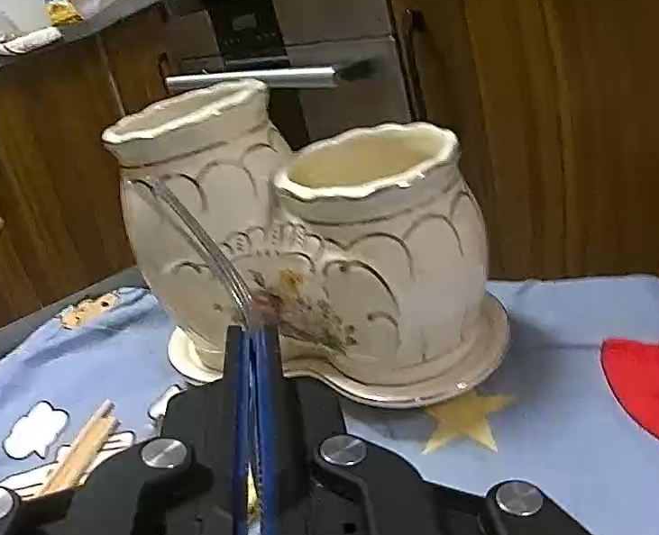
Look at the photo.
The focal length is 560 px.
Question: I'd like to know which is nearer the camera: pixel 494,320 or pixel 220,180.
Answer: pixel 220,180

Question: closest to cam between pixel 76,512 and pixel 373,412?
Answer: pixel 76,512

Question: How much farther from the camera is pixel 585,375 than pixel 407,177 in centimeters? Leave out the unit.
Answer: 4.3

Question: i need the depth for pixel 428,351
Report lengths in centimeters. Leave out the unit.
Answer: 23.6

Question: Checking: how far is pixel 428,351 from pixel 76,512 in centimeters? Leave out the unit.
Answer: 18.7

